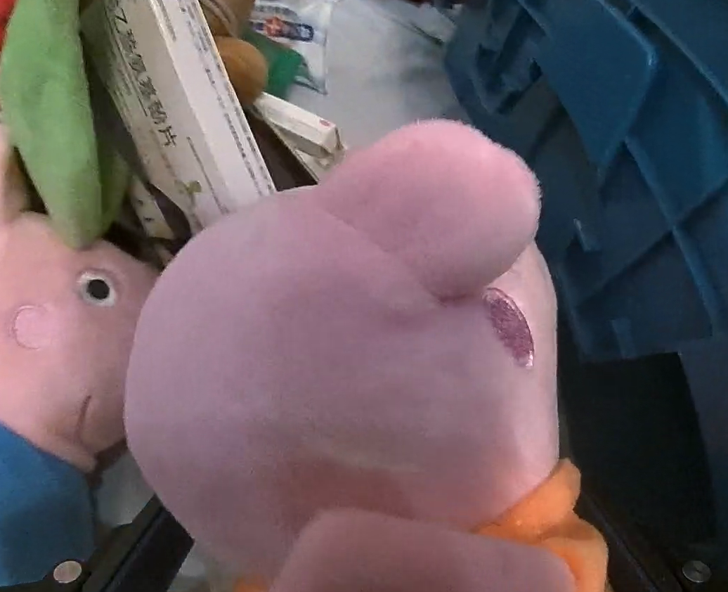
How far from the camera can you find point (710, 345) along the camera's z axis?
0.250ft

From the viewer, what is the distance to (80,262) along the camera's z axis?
0.387ft

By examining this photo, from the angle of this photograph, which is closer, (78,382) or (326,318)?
(326,318)

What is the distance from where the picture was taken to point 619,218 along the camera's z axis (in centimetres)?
10.9

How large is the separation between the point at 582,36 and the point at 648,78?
3.8 centimetres

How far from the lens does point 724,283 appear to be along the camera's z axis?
0.073m

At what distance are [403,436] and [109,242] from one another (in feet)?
0.433

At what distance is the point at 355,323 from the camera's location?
0.068 m

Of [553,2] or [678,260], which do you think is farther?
[553,2]

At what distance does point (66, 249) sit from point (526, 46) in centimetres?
18.7

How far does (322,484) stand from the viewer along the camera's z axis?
68mm

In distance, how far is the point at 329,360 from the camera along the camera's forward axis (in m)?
0.068

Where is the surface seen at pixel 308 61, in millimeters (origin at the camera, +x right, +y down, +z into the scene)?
(-37, -154, 253)

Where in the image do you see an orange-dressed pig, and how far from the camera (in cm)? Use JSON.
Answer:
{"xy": [363, 421], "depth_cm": 6.7}

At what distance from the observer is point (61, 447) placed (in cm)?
10.1

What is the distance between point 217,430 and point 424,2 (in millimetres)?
475

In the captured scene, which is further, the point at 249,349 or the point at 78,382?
the point at 78,382

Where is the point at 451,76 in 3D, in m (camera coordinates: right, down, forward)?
(0.064, -0.171, 0.301)
